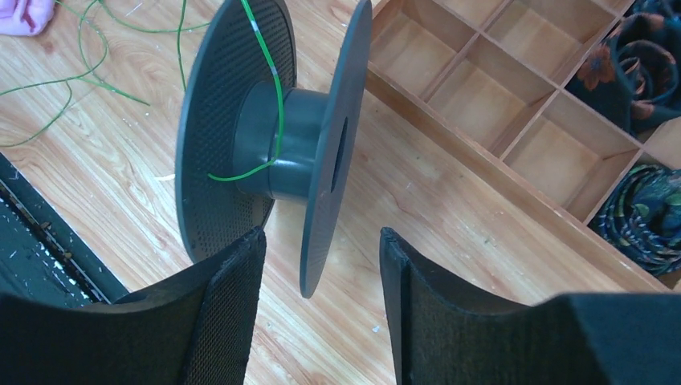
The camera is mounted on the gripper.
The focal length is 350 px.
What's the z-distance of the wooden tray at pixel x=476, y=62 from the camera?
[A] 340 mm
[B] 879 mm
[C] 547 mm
A

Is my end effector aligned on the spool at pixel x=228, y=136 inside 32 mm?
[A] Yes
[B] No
B

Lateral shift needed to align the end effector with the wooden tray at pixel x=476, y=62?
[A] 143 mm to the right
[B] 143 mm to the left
A

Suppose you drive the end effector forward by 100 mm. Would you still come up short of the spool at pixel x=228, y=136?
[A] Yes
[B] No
B

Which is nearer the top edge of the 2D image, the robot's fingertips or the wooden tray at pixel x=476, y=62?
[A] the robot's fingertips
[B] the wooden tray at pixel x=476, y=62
B

